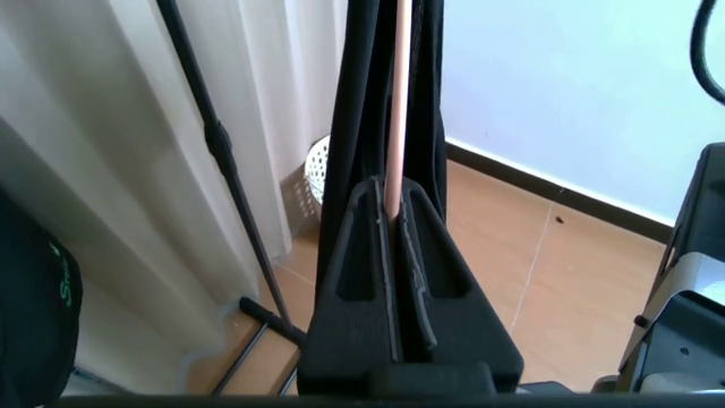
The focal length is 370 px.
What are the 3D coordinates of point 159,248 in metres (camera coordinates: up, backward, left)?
(-0.093, -0.773, 0.421)

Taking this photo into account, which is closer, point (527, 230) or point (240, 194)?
point (240, 194)

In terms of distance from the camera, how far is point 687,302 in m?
0.33

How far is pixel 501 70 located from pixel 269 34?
86.0cm

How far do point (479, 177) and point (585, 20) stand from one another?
2.362 ft

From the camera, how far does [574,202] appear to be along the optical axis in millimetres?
1453

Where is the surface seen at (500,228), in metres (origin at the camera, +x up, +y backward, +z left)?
(-0.092, -1.436, -0.556)

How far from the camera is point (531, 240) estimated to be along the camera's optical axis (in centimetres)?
139.2

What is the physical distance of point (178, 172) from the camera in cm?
72.5

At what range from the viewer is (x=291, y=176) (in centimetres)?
115.1

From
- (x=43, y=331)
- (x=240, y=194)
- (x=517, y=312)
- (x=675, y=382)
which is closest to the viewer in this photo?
(x=675, y=382)

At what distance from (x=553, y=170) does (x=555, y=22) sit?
1.842 ft

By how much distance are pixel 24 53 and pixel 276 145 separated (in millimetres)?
584

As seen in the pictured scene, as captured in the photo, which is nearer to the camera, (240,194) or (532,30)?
(240,194)

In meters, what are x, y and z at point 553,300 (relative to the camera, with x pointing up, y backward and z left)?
(-0.325, -1.232, -0.660)

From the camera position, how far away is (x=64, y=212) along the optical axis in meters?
0.55

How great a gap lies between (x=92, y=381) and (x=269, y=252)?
586 mm

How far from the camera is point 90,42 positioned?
19.64 inches

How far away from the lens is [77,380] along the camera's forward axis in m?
0.71

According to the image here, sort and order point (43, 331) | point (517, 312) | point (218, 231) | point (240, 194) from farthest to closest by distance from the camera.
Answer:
point (517, 312), point (218, 231), point (240, 194), point (43, 331)

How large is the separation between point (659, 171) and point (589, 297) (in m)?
0.48

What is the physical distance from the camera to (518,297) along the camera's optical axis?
1241 millimetres

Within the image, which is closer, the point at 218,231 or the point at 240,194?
the point at 240,194
